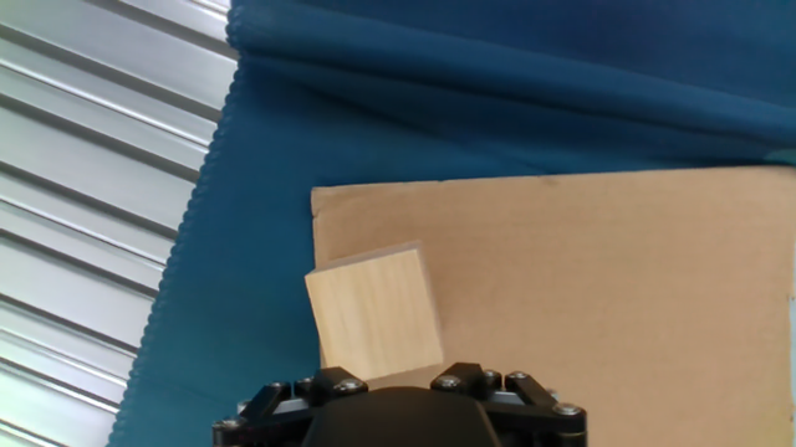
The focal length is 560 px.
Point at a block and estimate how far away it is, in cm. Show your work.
Location: (374, 311)
Endpoints: (360, 255), (387, 374)
Apparent span = sqrt((387 - 360)^2 + (374 - 255)^2) = 122 px
Real span: about 6.2 cm
Depth = focal length * real span / apparent span = 560 * 6.2 / 122 = 28.5 cm
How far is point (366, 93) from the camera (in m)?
0.332
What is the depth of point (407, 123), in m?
0.338
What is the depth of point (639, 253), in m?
0.336
